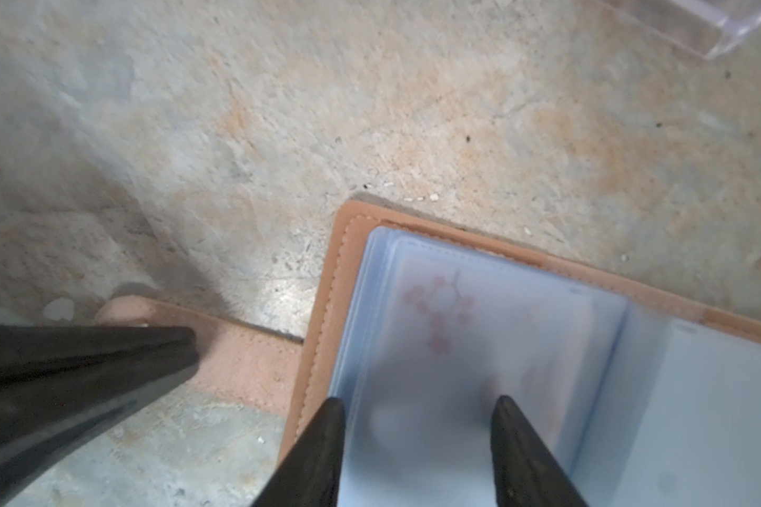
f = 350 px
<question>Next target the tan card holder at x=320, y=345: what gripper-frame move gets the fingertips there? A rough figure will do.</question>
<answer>1 inch to the left, 0 inches up and 1 inch forward</answer>
